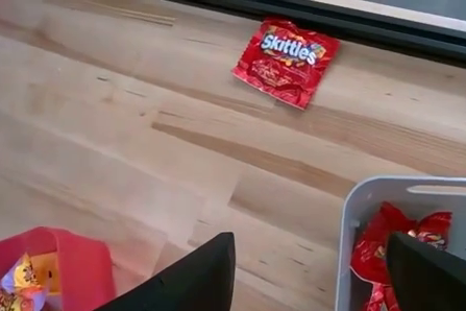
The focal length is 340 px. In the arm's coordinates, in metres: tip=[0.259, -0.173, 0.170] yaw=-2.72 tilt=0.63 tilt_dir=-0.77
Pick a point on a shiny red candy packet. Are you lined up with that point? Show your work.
Shiny red candy packet: at (290, 52)
Going straight down, the gripper lands at: (346, 254)
Error right in the image ≈ -0.049 m
Error up in the image ≈ 0.185 m
Image right, in the arm's axes = (cos(yaw), sin(yaw)) = (cos(-2.72), sin(-2.72)) = (-0.912, -0.409)
Image up, in the arm's axes = (-sin(yaw), cos(yaw)) = (0.409, -0.912)
Move = error right · image right + error up · image up = -0.049 · (-0.912, -0.409) + 0.185 · (0.409, -0.912) = (0.120, -0.149) m
Goal = tip + move = (0.259, -0.173) + (0.120, -0.149) = (0.379, -0.322) m
Length of the move = √(0.120² + (-0.149)²) = 0.191 m
Lined up (within 0.02 m)? 0.191 ≥ 0.02, so no
